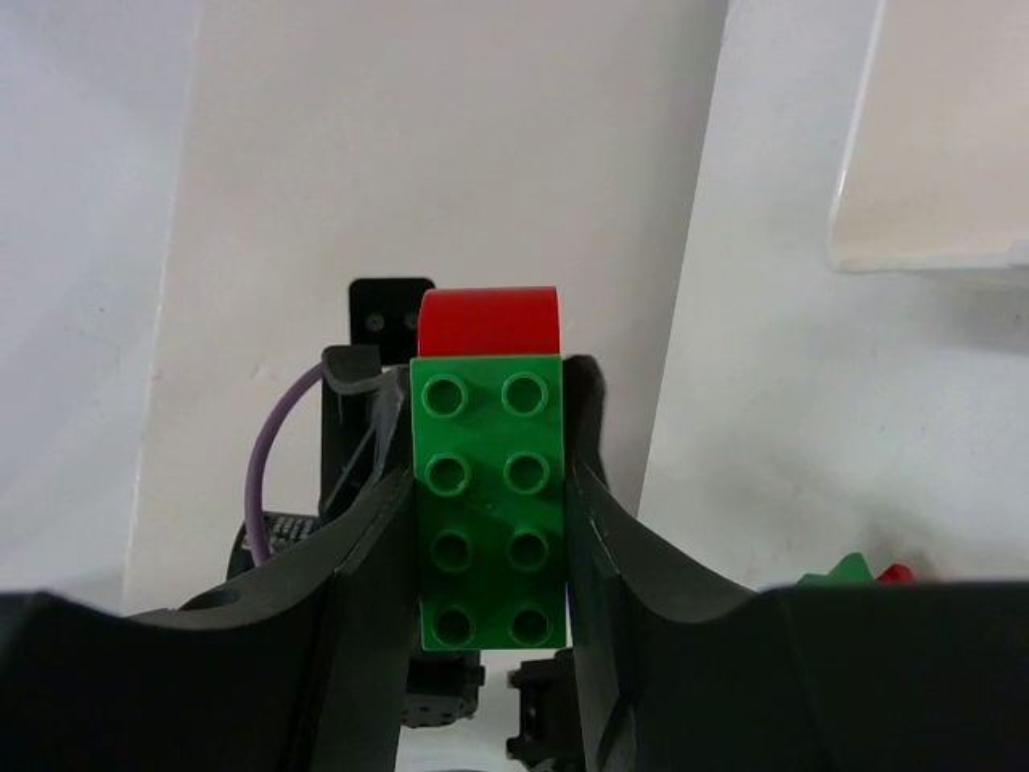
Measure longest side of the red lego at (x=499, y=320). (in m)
0.030 meters
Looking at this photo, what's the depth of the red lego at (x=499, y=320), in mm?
138 millimeters
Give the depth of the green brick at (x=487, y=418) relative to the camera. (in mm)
128 millimeters
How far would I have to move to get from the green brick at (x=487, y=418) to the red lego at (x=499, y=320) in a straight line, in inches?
0.9 inches
